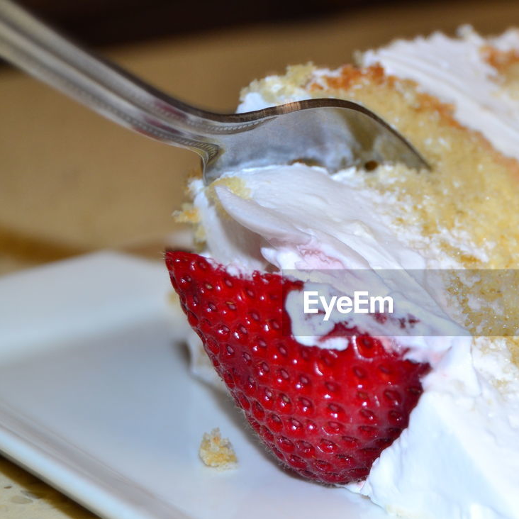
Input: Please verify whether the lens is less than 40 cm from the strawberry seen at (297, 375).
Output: yes
